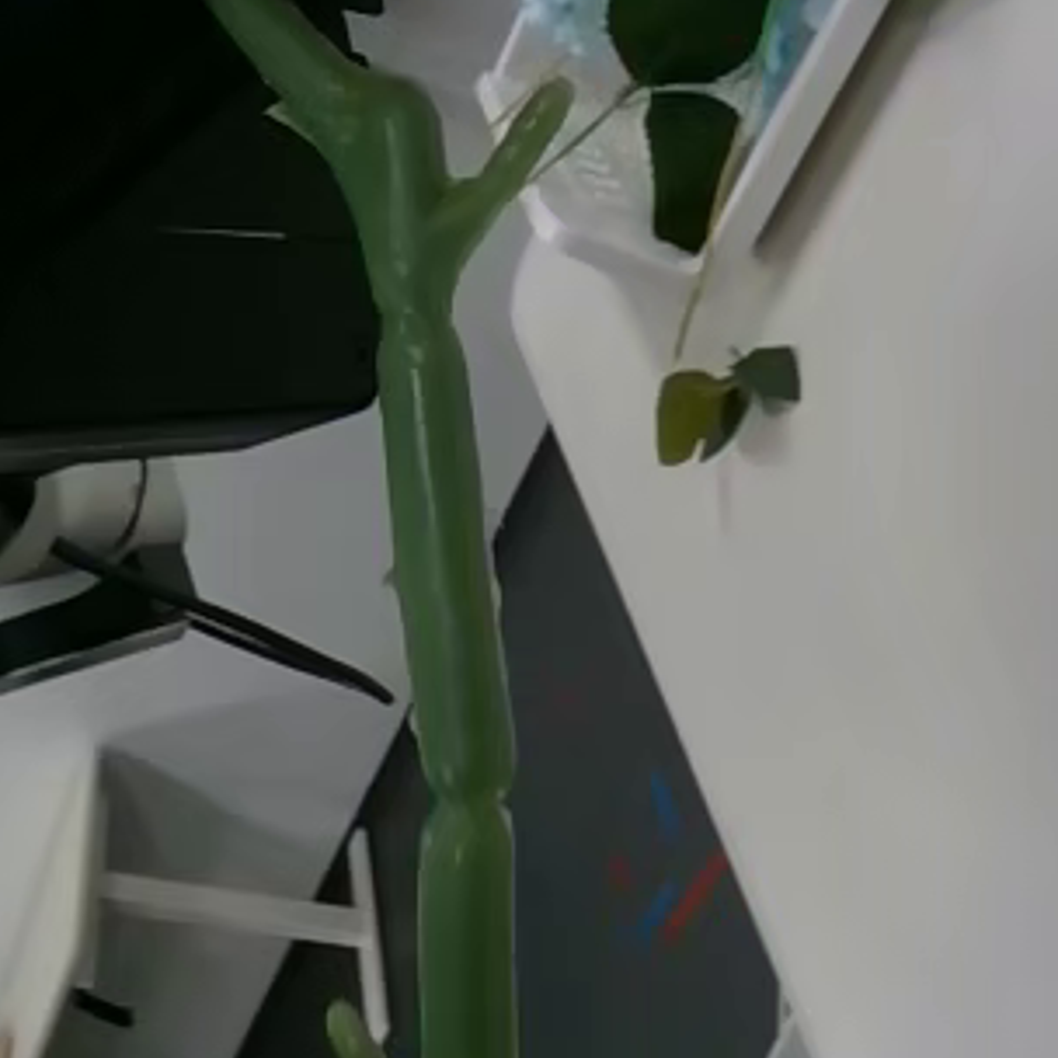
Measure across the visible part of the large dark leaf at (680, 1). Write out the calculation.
Physical size: about 8.4 cm
Endpoints: (610, 1), (767, 1)
Apparent size = 767 - 610 = 157 px
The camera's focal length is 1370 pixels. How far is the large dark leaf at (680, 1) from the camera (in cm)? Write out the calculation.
Depth = focal length * physical size / apparent size = 1370 * 8.4 / 157 = 73.3 cm
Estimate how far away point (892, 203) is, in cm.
65.7
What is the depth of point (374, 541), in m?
3.060
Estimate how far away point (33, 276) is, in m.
0.121
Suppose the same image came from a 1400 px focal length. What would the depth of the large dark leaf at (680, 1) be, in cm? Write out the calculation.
Depth = focal length * physical size / apparent size = 1400 * 8.4 / 157 = 74.9 cm
